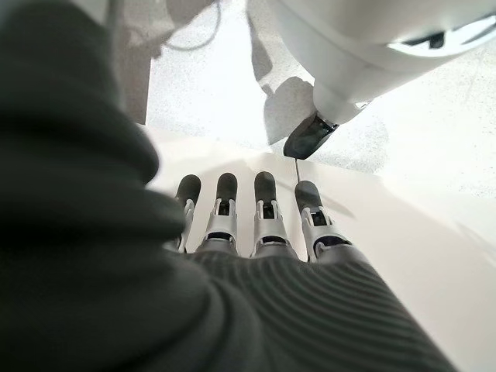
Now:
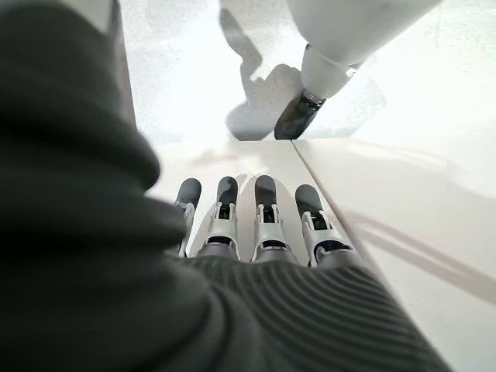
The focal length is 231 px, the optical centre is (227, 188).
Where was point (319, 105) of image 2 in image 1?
[333, 127]
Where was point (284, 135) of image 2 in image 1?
[292, 152]
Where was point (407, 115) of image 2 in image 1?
[419, 162]
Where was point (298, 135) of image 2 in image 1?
[307, 155]
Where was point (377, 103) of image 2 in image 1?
[391, 142]
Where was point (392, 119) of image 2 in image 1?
[403, 162]
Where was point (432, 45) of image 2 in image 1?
[463, 97]
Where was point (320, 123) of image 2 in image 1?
[329, 149]
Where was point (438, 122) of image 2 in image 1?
[449, 176]
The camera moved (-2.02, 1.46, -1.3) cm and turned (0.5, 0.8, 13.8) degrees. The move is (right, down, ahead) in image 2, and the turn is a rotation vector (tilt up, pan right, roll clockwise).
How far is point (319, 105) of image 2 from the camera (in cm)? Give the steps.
In image 1: (333, 127)
Lens distortion: small
With the camera's turn undone = (333, 127) rotated by (-0.5, -0.8, -13.8) degrees = (312, 107)
Parallax in x = 312 - 319 = -7 px, too small to triangulate
Estimated depth: about 46.5 cm
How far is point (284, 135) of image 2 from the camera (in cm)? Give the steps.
In image 1: (292, 152)
Lens distortion: small
With the camera's turn undone = (292, 152) rotated by (-0.5, -0.8, -13.8) degrees = (278, 140)
Parallax in x = 278 - 284 = -6 px, too small to triangulate
Estimated depth: about 51.5 cm
